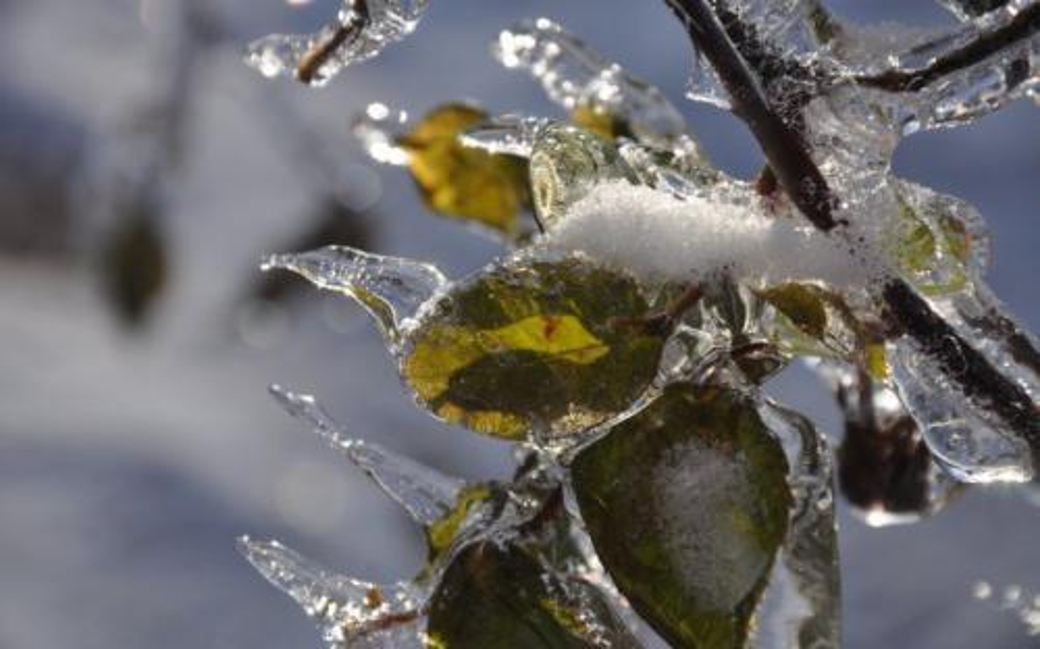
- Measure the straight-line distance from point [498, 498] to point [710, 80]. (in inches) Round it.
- 3 inches
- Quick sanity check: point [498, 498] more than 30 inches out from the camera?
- no
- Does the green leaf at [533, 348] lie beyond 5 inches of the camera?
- yes
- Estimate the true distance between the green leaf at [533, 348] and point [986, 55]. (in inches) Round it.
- 3 inches
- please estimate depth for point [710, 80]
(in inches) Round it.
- 10 inches
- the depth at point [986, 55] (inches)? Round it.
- 10 inches
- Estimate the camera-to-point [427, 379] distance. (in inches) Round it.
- 10 inches
